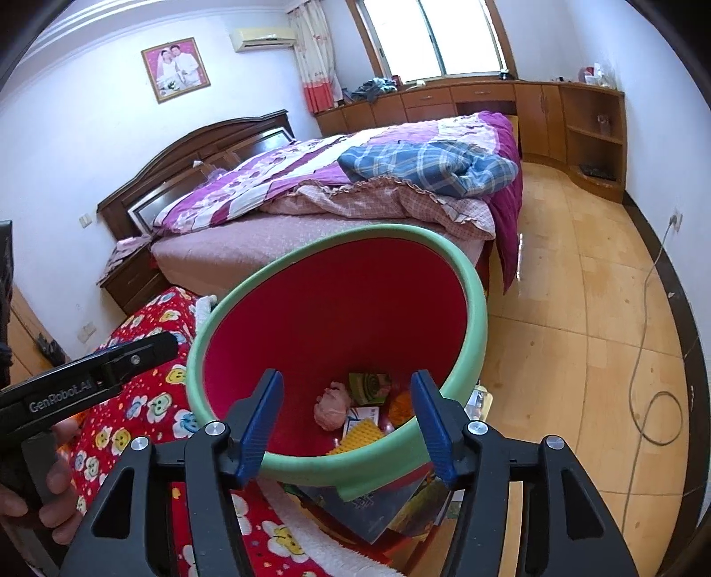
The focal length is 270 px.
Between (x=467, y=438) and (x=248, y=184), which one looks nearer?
(x=467, y=438)

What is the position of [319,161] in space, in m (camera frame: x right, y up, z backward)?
(-0.151, 0.723, -1.256)

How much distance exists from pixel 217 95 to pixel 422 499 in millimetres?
2969

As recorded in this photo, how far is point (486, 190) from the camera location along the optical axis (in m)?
0.458

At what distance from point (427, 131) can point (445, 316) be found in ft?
4.287

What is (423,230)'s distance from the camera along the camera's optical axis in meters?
0.233

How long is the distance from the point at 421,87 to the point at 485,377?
284.7 centimetres

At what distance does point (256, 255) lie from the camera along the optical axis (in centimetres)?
72.4

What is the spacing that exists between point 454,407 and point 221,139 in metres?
2.675

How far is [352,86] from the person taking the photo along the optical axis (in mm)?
2549

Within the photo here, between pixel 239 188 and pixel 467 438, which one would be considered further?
pixel 239 188

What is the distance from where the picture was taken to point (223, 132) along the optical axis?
194.4 cm

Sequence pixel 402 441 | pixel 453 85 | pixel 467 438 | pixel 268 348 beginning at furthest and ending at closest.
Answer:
pixel 453 85 → pixel 268 348 → pixel 402 441 → pixel 467 438

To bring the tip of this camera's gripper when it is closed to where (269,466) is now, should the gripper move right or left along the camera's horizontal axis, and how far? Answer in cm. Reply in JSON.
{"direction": "left", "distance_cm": 4.6}

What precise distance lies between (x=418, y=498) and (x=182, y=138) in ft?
8.466

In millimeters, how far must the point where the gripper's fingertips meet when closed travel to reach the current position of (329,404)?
273

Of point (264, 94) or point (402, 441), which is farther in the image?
point (264, 94)

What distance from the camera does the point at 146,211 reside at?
1.532 meters

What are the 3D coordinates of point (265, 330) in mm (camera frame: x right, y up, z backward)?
(-94, -30, -298)

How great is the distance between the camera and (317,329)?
1.132 feet

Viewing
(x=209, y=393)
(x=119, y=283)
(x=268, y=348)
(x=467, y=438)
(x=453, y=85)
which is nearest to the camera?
(x=467, y=438)

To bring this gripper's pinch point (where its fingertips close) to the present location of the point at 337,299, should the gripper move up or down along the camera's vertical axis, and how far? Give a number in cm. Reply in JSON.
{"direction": "up", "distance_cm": 4.1}

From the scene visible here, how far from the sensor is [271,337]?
1.001ft

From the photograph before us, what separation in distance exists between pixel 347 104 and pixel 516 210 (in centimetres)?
274.4

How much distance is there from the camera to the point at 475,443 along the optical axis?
2.62 inches

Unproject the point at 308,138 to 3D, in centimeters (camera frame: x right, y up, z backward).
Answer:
(-48.5, 193.9, -277.5)

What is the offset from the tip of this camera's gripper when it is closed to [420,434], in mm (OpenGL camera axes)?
(35, -31, 1)
